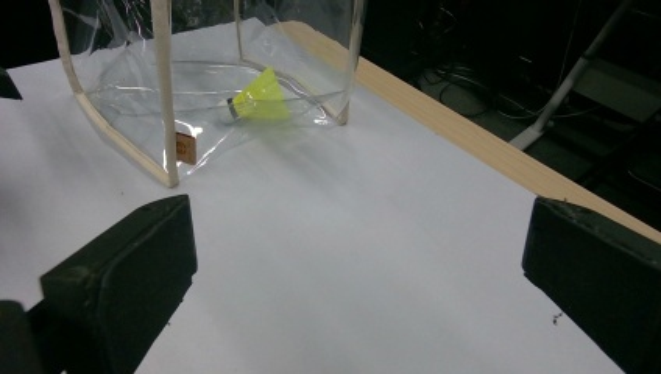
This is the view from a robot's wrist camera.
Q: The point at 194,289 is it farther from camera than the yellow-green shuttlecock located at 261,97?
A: no
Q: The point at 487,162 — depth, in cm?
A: 43.4 centimeters
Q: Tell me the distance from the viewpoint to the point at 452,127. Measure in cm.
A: 47.8 centimeters
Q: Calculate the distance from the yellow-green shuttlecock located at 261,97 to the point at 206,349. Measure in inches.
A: 9.8 inches
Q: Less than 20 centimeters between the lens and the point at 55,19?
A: no
